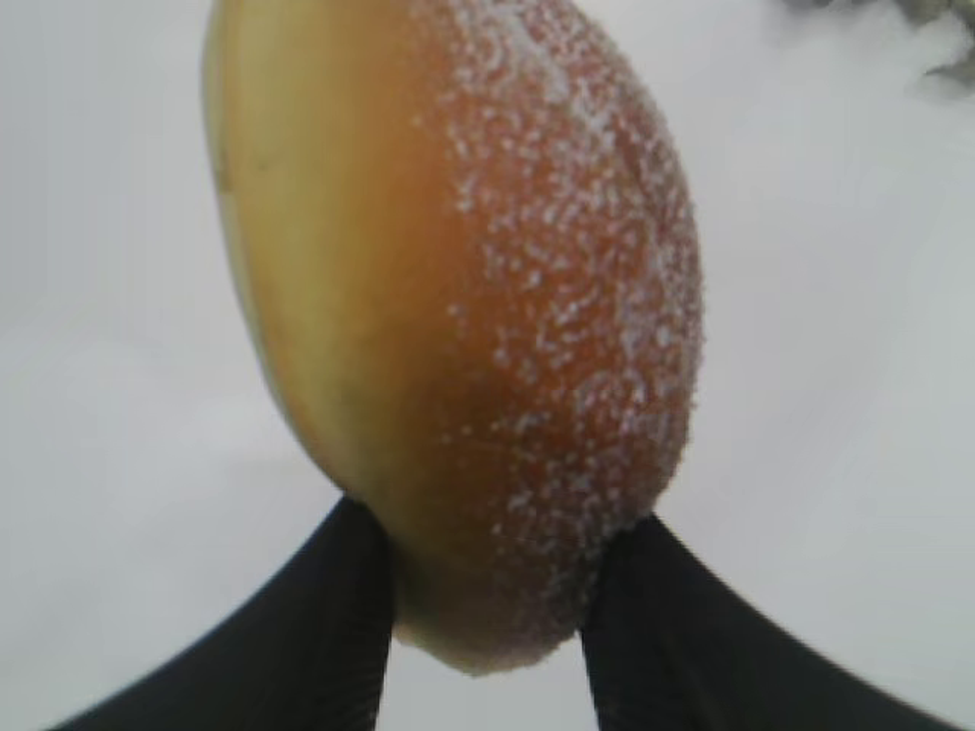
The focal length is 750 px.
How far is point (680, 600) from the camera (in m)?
0.081
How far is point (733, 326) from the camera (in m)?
0.195
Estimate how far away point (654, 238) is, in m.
0.084
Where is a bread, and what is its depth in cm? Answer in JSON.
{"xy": [462, 235], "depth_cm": 7.6}
